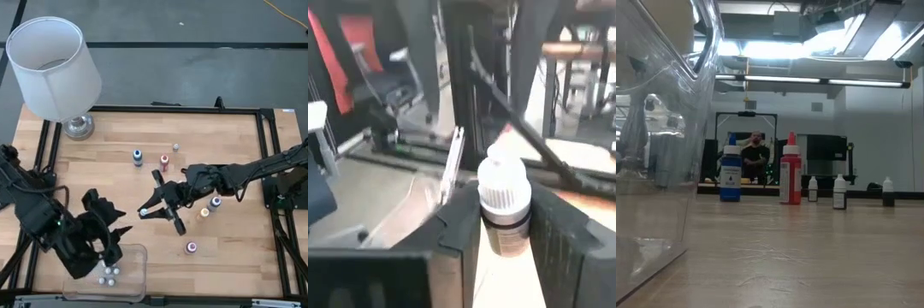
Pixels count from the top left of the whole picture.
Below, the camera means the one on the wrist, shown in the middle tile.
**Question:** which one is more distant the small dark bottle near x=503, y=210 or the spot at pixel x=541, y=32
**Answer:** the spot at pixel x=541, y=32

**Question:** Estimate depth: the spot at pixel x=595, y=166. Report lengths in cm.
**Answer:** 58.7 cm

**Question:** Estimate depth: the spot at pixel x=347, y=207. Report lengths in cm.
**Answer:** 184.4 cm

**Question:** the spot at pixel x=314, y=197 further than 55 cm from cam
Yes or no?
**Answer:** yes

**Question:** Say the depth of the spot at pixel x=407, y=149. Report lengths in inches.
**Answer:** 27.9 in

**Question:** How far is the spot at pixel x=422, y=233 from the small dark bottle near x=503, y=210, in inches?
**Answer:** 1.2 in

